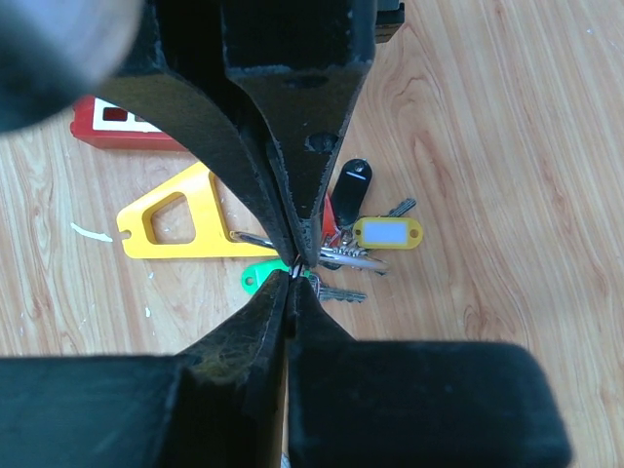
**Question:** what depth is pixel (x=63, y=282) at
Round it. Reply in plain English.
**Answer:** Pixel (x=63, y=282) sits about 30 cm away.

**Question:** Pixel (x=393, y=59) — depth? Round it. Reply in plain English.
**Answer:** Somewhere near 31 cm.

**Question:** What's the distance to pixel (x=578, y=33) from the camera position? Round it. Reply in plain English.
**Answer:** The camera is 30 cm from pixel (x=578, y=33).

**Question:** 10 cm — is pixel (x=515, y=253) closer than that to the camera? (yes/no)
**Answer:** no

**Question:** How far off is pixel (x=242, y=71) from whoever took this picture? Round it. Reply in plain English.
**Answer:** Pixel (x=242, y=71) sits about 6 cm away.

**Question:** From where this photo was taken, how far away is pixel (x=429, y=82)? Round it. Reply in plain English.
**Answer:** I'd estimate 30 cm.

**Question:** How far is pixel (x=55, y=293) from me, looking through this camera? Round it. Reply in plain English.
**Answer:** It's roughly 30 cm from the lens.

